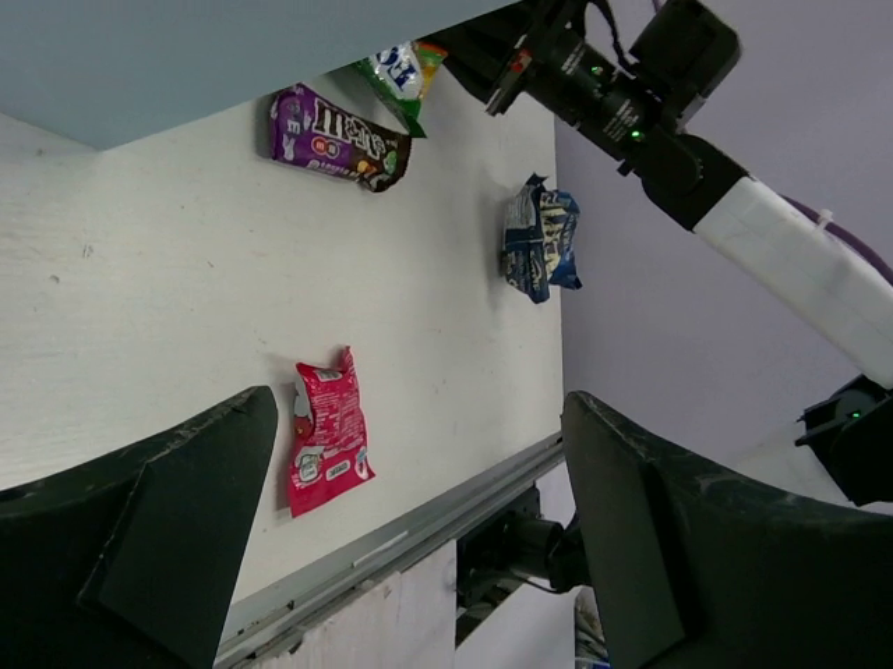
The real-world width of the purple packet @ (x=335, y=137) is close to 1.8 inches.
When the table @ (x=140, y=291) and the purple packet @ (x=335, y=137) are compared by camera distance, the farther is the purple packet.
The Euclidean distance from the purple packet @ (x=335, y=137) to the pink-red packet @ (x=328, y=435) measures 7.9 inches.
The distance between the lens and the pink-red packet @ (x=328, y=435) is 14.4 inches.
